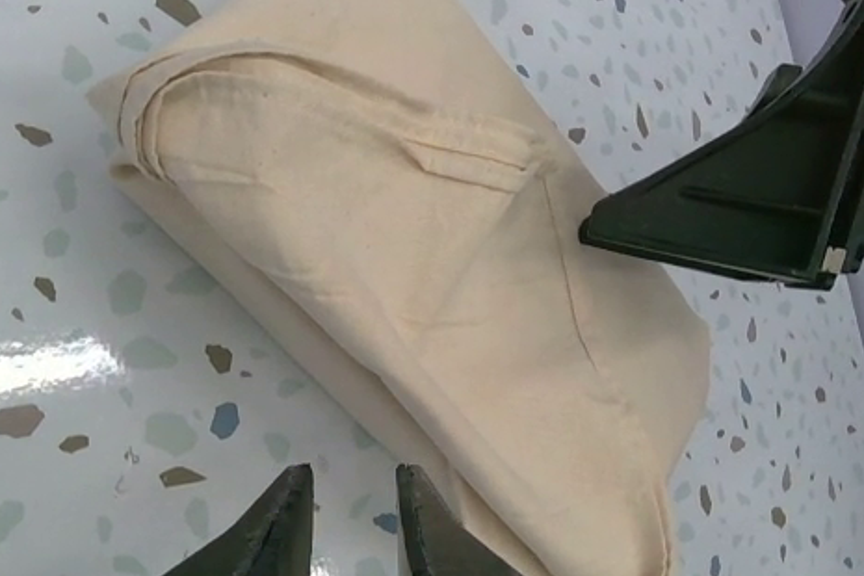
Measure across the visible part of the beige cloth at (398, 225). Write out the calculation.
Real span ≈ 28.5 cm
Edges: (219, 12), (670, 548)
Span in the image = √((670 - 219)² + (548 - 12)²) = 700 px
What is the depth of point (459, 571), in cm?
9.0
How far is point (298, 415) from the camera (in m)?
0.324
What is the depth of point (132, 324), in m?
0.287
